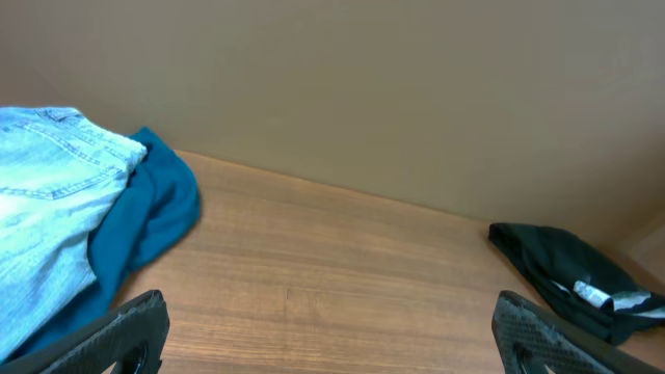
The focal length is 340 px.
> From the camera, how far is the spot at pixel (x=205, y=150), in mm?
601 millimetres
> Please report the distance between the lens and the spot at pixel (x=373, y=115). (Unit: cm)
59.3 centimetres
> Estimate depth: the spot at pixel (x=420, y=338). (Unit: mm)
415 millimetres
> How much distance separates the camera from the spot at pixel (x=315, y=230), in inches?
20.9 inches
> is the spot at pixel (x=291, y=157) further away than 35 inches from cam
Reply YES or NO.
NO
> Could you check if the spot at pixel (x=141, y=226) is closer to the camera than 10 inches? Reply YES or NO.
NO
